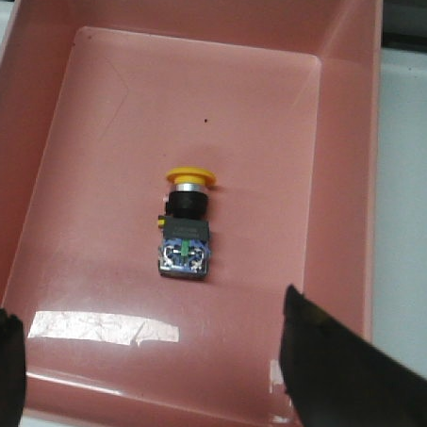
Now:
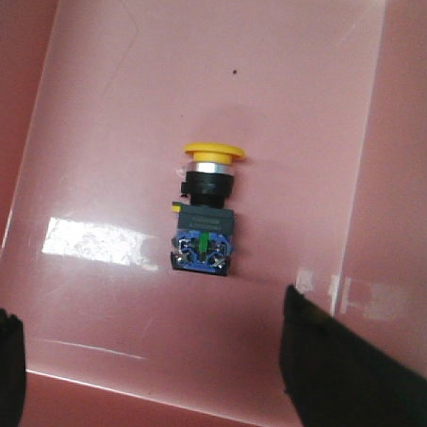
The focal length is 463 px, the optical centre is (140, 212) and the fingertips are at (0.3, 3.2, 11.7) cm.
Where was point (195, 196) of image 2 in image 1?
[177, 212]
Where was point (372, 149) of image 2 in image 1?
[319, 178]
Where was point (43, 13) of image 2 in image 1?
[53, 80]
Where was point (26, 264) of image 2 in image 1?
[34, 279]
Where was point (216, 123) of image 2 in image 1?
[193, 159]
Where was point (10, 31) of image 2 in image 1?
[29, 89]
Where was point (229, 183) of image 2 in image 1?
[204, 200]
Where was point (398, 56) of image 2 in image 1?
[333, 108]
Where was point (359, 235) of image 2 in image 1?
[315, 247]
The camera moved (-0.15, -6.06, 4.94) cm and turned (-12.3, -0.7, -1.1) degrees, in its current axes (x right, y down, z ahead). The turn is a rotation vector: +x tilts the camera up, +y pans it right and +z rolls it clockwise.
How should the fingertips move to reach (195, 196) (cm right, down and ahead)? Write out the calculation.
Same point in image 1: (177, 212)
Lens distortion: small
Corrected for the turn = (177, 212) rotated by (12.3, 0.7, 1.1) degrees = (185, 112)
Disparity in y = 112 - 196 = -84 px
Pixels from centre = 112 - 212 = -100 px
Depth = (focal length * move down - pixels from centre * move ahead) / disparity = (463 * (-6.06) - (-100) * 4.94) / (-84) = (-2805.78 - (-494)) / (-84) = -2311.78 / (-84) = 27.5 cm
Right of the camera = (x - centre x) * depth / focal length = (195 - 140) * 27.5 / 463 = 3.3 cm
Down from the camera = (y - centre y) * depth / focal length = (196 - 212) * 27.5 / 463 = -1.0 cm
Offset = (right, down, depth) - fingertips = (3.3, -1.0, 27.5) - (0.3, 3.2, 11.7) = (3.0, -4.2, 15.8) cm
If I closed now, would that point be between the fingertips? no
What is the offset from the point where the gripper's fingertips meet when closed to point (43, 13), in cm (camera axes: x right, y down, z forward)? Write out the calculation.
Same point in image 1: (53, 80)
Lens distortion: small
Corrected for the turn = (53, 80) rotated by (12.3, 0.7, 1.1) degrees = (55, -38)
Disparity in y = -38 - 13 = -51 px
Pixels from centre = -38 - 212 = -250 px
Depth = (focal length * move down - pixels from centre * move ahead) / disparity = (463 * (-6.06) - (-250) * 4.94) / (-51) = (-2805.78 - (-1235)) / (-51) = -1570.78 / (-51) = 30.8 cm
Right of the camera = (x - centre x) * depth / focal length = (43 - 140) * 30.8 / 463 = -6.5 cm
Down from the camera = (y - centre y) * depth / focal length = (13 - 212) * 30.8 / 463 = -13.2 cm
Offset = (right, down, depth) - fingertips = (-6.5, -13.2, 30.8) - (0.3, 3.2, 11.7) = (-6.8, -16.4, 19.1) cm
If I closed now, would that point be between the fingertips? no
